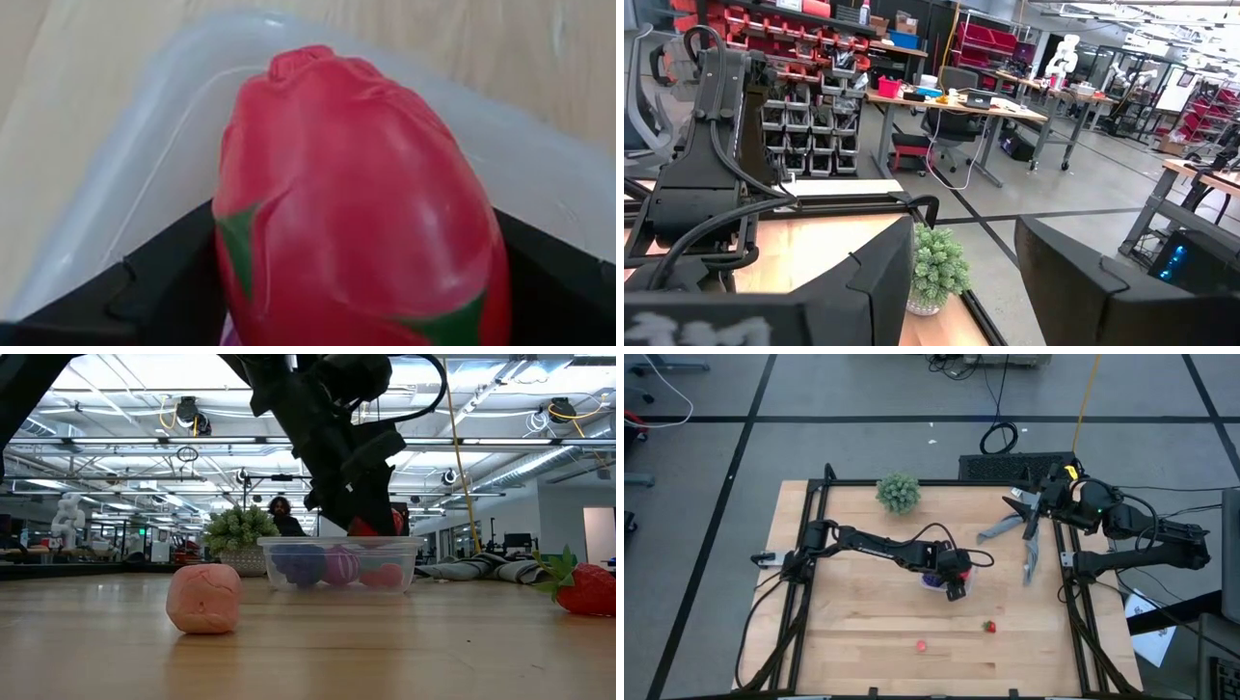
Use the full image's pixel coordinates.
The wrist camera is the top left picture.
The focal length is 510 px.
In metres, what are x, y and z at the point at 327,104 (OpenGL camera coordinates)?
(0.003, 0.011, -0.080)

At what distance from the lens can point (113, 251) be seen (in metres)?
0.15

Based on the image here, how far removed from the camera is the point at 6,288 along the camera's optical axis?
0.498 feet

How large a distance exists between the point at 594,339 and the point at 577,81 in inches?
5.08

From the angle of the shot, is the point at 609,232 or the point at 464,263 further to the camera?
the point at 609,232

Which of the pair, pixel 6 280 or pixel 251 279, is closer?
pixel 251 279

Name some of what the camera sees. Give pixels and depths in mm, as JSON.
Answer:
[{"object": "red fruit", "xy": [355, 258], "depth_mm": 71}]

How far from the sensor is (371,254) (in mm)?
71

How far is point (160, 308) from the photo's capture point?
0.06 metres

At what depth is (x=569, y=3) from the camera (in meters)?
0.17

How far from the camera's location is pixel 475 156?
164 millimetres

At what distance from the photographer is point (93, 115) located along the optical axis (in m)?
0.16

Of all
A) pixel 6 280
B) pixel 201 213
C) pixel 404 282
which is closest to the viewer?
pixel 404 282

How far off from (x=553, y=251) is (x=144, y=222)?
0.12 metres

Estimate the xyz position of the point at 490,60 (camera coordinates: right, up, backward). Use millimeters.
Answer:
(62, 38, -170)

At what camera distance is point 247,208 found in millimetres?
77

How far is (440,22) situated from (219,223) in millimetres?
122
